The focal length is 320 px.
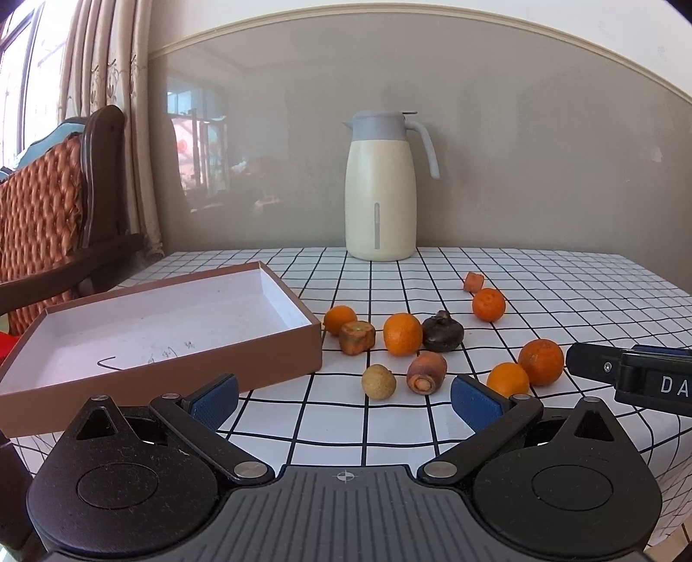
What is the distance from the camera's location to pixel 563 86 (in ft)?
1.64

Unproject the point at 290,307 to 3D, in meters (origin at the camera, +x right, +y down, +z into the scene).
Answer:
(-0.056, 0.009, 0.329)

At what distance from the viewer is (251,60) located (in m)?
0.56

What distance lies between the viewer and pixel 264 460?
18.4cm

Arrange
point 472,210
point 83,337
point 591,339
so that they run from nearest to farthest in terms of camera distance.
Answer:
point 591,339, point 83,337, point 472,210

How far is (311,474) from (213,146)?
75.6cm

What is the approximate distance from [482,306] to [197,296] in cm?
35.4

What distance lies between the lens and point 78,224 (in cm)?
51.5

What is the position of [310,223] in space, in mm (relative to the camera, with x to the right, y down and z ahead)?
(-77, -163, 689)

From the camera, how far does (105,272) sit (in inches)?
21.82

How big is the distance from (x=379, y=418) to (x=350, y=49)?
690 millimetres

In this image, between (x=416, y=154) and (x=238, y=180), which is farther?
(x=238, y=180)

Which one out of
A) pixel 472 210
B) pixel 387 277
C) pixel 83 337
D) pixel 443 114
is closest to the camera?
pixel 83 337

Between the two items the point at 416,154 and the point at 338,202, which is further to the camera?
the point at 338,202

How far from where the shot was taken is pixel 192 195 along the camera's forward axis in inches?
26.95

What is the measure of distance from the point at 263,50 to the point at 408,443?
77.0cm

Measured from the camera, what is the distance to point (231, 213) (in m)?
0.69

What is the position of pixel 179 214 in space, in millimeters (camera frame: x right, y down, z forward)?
(-411, -209, 704)

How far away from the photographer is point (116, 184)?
593mm

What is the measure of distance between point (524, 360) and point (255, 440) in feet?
0.71

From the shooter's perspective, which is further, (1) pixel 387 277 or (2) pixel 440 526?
(1) pixel 387 277

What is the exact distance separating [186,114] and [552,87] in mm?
862

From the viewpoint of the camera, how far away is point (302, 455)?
18.9cm
